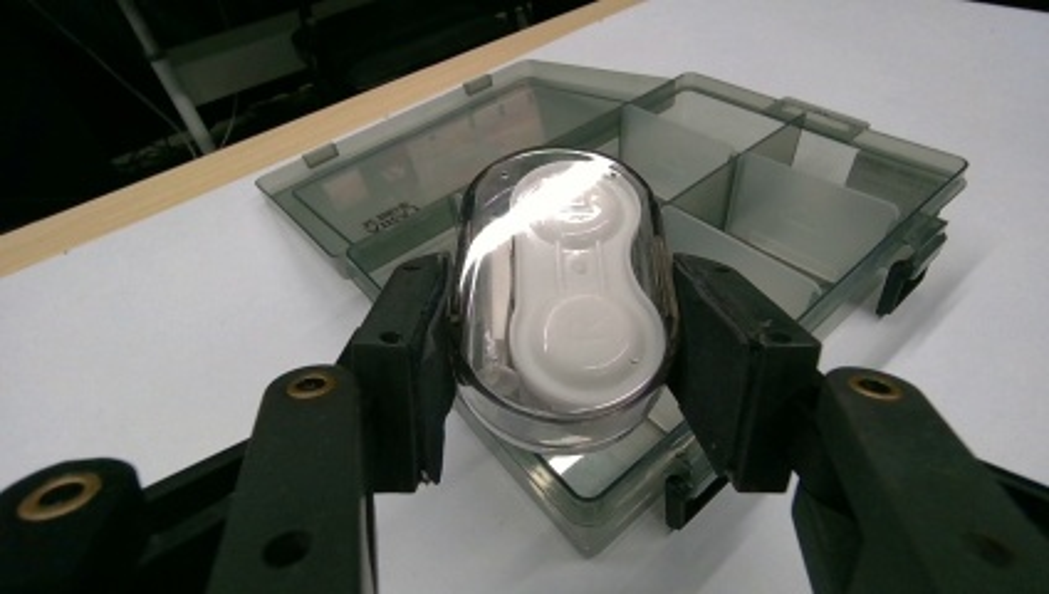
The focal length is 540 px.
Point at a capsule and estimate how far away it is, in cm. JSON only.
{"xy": [562, 298], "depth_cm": 8.7}
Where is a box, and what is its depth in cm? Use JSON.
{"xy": [770, 186], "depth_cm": 20.9}
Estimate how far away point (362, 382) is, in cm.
7.4
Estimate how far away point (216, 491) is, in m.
0.068
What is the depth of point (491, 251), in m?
0.092
